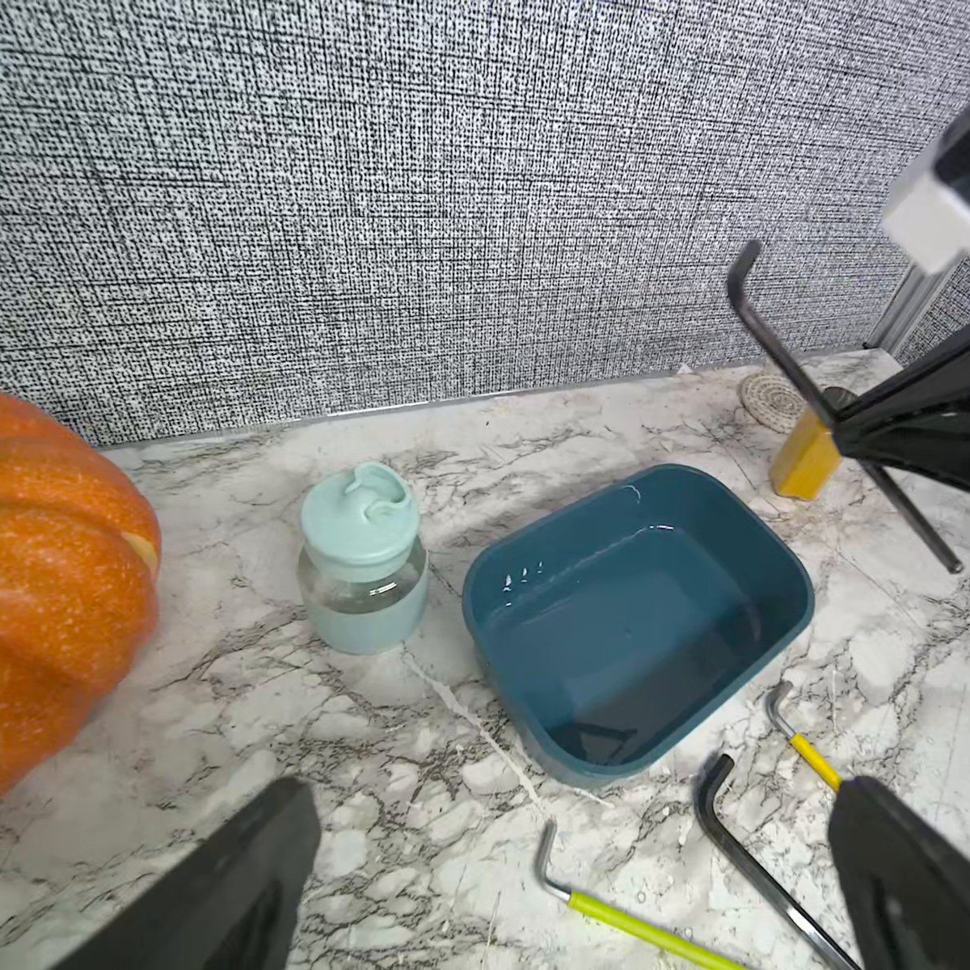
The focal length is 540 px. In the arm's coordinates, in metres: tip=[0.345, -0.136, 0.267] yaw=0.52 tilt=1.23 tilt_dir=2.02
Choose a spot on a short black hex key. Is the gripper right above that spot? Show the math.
Short black hex key: pixel (743, 860)
Going straight down, the gripper lands at: (464, 957)
Offset right in the image ≈ 0.161 m
Offset up in the image ≈ 0.044 m
Image right, in the arm's axes = (cos(yaw), sin(yaw)) = (cos(0.52), sin(0.52)) = (0.868, 0.497)
Image up, in the arm's axes = (-sin(yaw), cos(yaw)) = (-0.497, 0.868)
Move = offset right × image right + offset up × image up = 0.161 × (0.868, 0.497) + 0.044 × (-0.497, 0.868) = (0.118, 0.118) m
Goal = tip + move = (0.345, -0.136) + (0.118, 0.118) = (0.463, -0.018) m
Distance to move = √(0.118² + 0.118²) = 0.167 m
Lined up (within 0.02 m)? 0.167 ≥ 0.02, so no
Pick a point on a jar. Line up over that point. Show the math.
Jar: pixel (365, 557)
Going straight down, the gripper lands at: (464, 957)
Offset right in the image ≈ -0.079 m
Offset up in the image ≈ 0.154 m
Image right, in the arm's axes = (cos(yaw), sin(yaw)) = (cos(0.52), sin(0.52)) = (0.868, 0.497)
Image up, in the arm's axes = (-sin(yaw), cos(yaw)) = (-0.497, 0.868)
Move = offset right × image right + offset up × image up = -0.079 × (0.868, 0.497) + 0.154 × (-0.497, 0.868) = (-0.145, 0.094) m
Goal = tip + move = (0.345, -0.136) + (-0.145, 0.094) = (0.200, -0.042) m
Distance to move = √((-0.145)² + 0.094²) = 0.173 m
Lined up before the move (within 0.02 m)? 0.173 ≥ 0.02, so no
